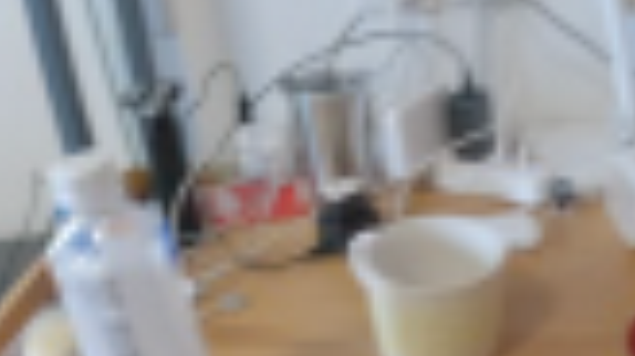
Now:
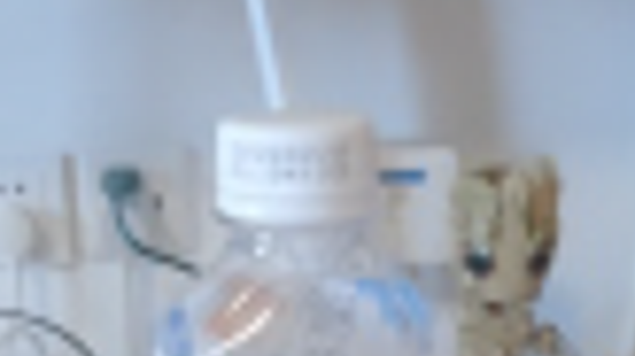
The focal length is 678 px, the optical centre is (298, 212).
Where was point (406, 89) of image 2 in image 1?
out of view
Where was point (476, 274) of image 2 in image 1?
out of view
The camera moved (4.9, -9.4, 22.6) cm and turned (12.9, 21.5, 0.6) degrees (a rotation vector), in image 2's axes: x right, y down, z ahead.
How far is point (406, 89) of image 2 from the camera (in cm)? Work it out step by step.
Match in image 1: out of view, so can't triangulate
Depth ≈ 49.6 cm
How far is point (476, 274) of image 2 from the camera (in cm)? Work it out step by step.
Match in image 1: out of view, so can't triangulate
Depth ≈ 37.7 cm
